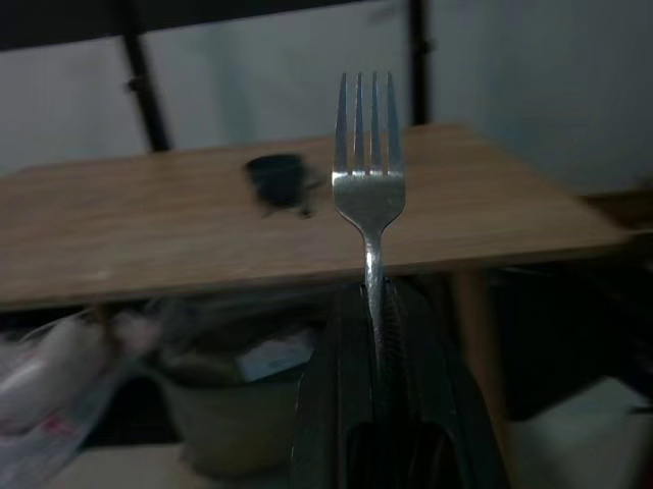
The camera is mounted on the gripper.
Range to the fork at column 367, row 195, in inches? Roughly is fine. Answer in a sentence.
The depth of the fork at column 367, row 195 is 5 inches.
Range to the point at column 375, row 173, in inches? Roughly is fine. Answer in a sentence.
The depth of the point at column 375, row 173 is 5 inches.
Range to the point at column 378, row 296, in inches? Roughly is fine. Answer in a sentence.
The depth of the point at column 378, row 296 is 4 inches.
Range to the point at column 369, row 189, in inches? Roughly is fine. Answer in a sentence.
The depth of the point at column 369, row 189 is 5 inches.
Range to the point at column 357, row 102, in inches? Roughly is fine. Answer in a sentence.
The depth of the point at column 357, row 102 is 5 inches.
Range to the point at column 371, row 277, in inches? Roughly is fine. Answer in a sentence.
The depth of the point at column 371, row 277 is 4 inches.
